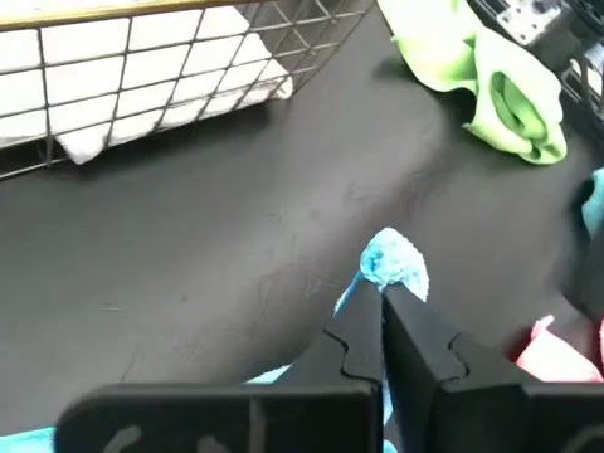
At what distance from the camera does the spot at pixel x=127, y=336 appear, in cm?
20.7 centimeters
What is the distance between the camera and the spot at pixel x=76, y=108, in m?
0.227 meters
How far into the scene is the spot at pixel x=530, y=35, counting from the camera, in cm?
49.3 centimeters
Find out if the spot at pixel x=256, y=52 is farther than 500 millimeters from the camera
no
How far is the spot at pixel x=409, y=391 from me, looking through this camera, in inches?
2.9 inches
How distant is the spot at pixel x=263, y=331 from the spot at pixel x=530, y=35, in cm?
50.8 centimeters
